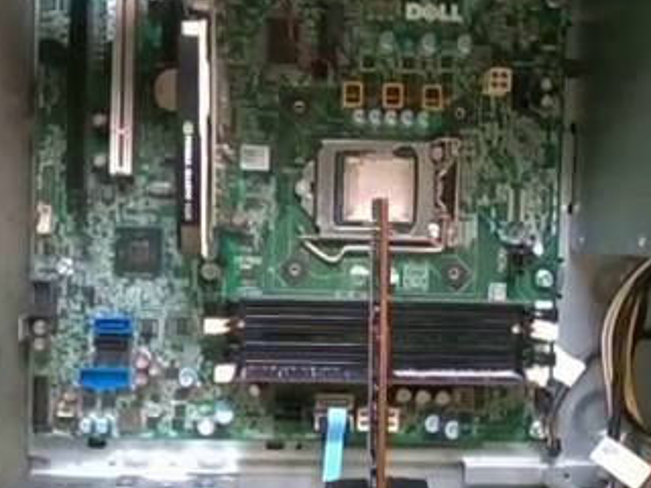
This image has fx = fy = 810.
Measured from the camera, the motherboard @ (273, 90) is 14.8 inches away.
The camera's distance to the point at (332, 175) comes out to 14.7 inches.
The distance between the lens and the point at (593, 295) is 15.6 inches.
The photo places the point at (273, 141) at a depth of 14.8 inches.
A straight line from the point at (462, 423) to the motherboard @ (273, 90) would be 7.1 inches long.
The distance between the lens and the point at (462, 423) is 15.1 inches.
